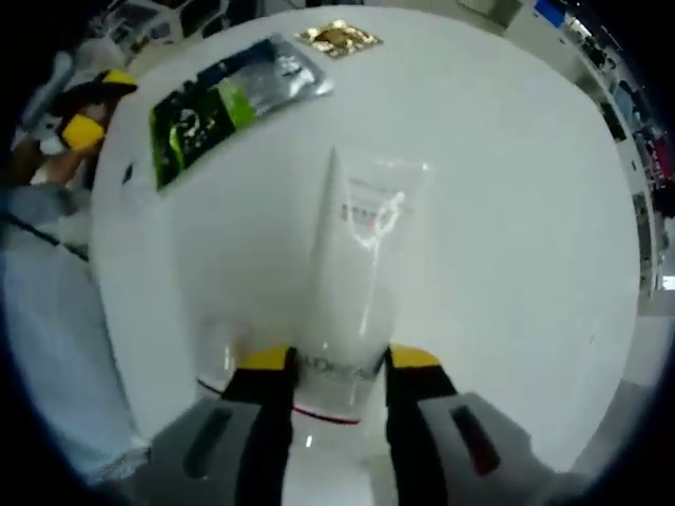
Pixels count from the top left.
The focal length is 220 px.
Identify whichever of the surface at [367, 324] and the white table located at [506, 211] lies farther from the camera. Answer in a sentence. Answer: Of the surface at [367, 324] and the white table located at [506, 211], the more remote from the camera is the white table located at [506, 211].
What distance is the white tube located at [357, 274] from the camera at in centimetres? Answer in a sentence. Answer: The z-distance from the camera to the white tube located at [357, 274] is 11.2 cm.
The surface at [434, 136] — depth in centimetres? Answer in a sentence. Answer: The surface at [434, 136] has a depth from the camera of 13.5 cm.
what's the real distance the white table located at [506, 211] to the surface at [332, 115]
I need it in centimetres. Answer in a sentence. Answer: Measured in 3D, the distance from the white table located at [506, 211] to the surface at [332, 115] is 14.9 cm.
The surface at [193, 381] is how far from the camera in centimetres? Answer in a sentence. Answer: The distance from the camera to the surface at [193, 381] is 12.1 cm.
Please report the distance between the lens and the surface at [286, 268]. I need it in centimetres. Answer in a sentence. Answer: The distance from the camera to the surface at [286, 268] is 12.8 cm.
